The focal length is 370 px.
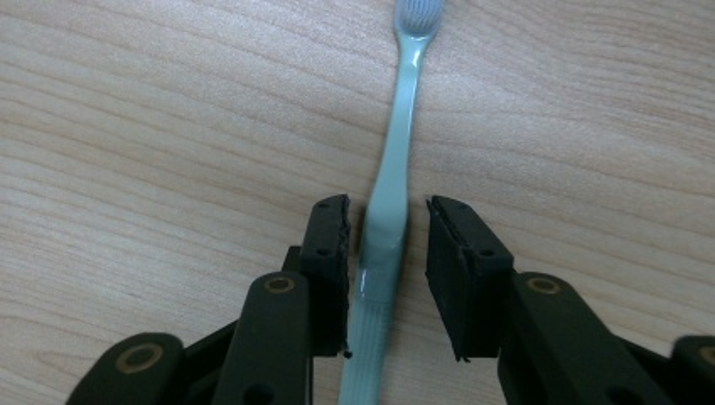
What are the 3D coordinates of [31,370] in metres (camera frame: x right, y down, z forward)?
(-0.113, 0.058, 0.126)

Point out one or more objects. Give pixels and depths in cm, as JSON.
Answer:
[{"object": "pale toothbrush", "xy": [388, 210], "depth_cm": 10.7}]

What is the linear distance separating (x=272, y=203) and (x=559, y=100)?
0.088 m

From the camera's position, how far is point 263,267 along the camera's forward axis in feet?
0.378

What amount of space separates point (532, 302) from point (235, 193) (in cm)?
8.5

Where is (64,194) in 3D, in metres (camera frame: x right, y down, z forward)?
(-0.091, -0.002, 0.114)

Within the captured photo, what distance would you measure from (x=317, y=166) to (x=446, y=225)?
1.73 inches

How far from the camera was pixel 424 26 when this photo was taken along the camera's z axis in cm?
9.4

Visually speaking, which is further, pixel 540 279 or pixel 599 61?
pixel 599 61

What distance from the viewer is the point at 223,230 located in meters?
0.114

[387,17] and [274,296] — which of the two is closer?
[274,296]

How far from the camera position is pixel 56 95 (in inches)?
4.26

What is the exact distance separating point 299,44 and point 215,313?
87 millimetres

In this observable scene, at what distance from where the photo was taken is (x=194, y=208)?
0.113m

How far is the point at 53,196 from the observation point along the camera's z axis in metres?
0.114

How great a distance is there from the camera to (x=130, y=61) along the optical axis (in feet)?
0.345

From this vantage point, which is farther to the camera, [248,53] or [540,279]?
[248,53]

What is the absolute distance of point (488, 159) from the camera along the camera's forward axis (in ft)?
0.348
